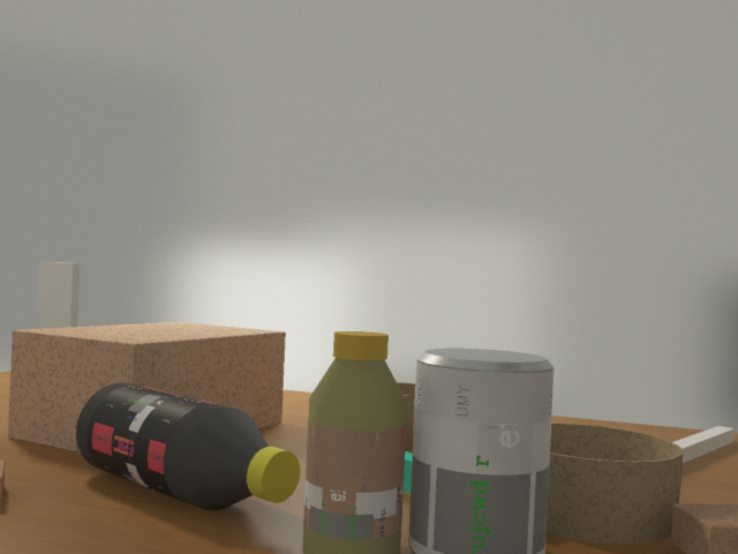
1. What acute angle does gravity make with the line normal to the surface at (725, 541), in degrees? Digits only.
90
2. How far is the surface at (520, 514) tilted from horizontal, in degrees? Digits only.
90
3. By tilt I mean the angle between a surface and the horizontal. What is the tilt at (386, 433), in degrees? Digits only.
89
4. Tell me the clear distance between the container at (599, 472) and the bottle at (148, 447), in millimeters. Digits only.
135
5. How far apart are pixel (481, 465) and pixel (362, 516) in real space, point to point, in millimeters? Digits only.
67
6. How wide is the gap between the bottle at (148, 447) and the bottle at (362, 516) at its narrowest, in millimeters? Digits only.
20
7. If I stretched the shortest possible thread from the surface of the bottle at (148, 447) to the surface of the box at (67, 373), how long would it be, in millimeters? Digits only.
9
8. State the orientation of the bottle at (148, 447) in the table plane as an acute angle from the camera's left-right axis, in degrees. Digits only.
41
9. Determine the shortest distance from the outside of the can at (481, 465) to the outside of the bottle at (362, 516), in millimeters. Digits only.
4
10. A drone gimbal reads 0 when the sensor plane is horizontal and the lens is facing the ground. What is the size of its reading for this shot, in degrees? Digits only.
90
